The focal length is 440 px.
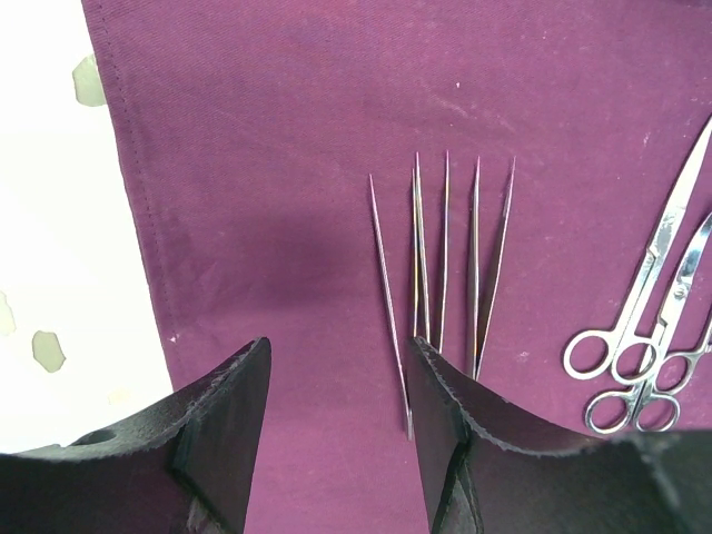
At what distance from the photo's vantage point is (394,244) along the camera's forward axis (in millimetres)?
188

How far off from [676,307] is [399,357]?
0.150 meters

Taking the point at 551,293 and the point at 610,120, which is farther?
the point at 551,293

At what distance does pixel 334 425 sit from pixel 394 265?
89mm

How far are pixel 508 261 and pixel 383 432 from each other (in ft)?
0.352

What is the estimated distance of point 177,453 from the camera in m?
0.069

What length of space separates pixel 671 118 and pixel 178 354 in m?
0.241

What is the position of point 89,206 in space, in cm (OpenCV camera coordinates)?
(-10.5, -2.5, 16.4)

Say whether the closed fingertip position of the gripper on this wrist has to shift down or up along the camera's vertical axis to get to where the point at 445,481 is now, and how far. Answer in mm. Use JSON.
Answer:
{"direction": "down", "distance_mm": 18}

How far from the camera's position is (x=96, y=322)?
0.595 ft

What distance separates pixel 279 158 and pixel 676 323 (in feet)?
0.726

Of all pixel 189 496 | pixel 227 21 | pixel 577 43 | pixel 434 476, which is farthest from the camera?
pixel 577 43

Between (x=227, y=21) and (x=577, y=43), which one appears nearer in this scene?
(x=227, y=21)

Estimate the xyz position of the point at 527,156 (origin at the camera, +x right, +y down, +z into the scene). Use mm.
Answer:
(70, -49, 184)

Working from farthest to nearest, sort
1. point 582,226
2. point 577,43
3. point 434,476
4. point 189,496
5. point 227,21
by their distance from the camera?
point 582,226 → point 577,43 → point 227,21 → point 434,476 → point 189,496

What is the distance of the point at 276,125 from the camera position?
0.164 m

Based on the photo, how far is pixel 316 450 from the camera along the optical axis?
22.2 cm

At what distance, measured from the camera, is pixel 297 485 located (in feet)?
0.749

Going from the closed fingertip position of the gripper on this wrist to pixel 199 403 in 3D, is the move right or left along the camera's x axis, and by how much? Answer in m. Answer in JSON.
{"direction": "left", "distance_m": 0.026}

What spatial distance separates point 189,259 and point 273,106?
70 millimetres

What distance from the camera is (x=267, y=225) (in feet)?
0.580

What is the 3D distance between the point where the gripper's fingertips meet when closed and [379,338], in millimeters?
59

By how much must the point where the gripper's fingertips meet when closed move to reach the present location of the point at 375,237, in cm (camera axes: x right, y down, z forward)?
(1.3, -3.9, 3.8)

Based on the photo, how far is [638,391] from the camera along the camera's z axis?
0.240 m

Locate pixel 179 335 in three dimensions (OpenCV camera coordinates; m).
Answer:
(-0.080, 0.028, 0.188)

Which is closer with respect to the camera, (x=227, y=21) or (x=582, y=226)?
(x=227, y=21)

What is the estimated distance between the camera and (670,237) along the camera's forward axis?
209mm
